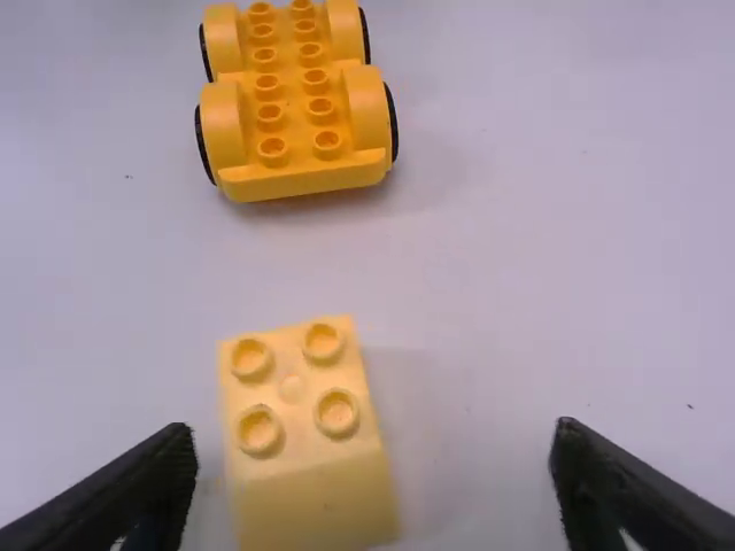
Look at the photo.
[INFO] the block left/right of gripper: Left
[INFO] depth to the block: 0.09 m
